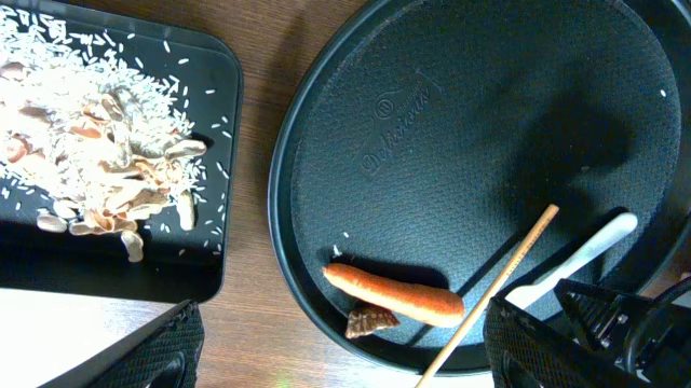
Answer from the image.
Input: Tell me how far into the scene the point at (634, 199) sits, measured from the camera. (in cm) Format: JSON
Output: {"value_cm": 31.4}
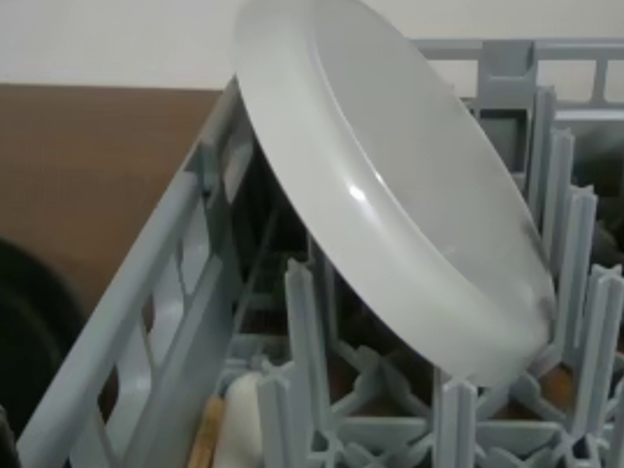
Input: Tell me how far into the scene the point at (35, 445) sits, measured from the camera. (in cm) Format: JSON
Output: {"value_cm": 20.0}
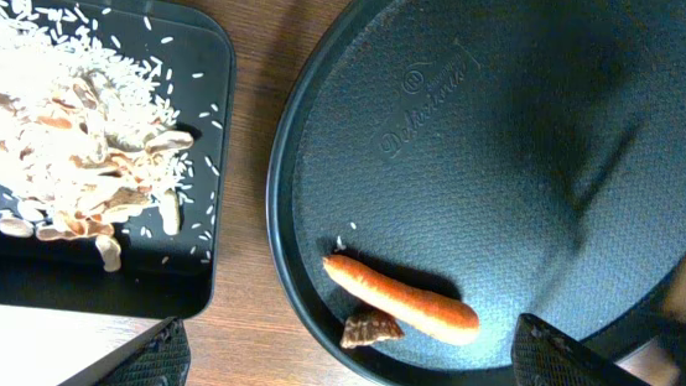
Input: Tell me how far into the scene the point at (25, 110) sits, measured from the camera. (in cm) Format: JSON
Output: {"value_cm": 23.0}
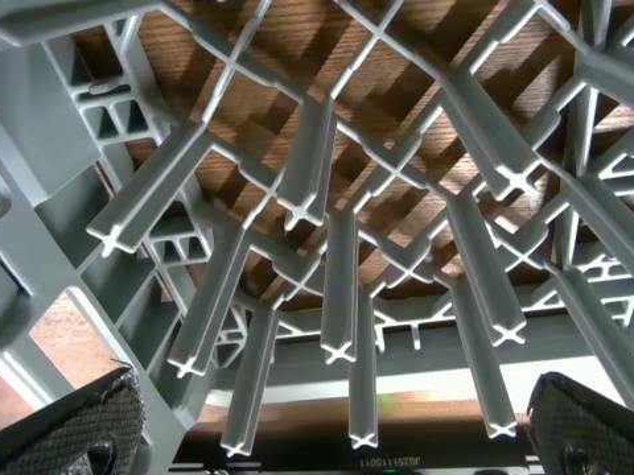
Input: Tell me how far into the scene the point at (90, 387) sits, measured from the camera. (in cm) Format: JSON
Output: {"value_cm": 8.1}
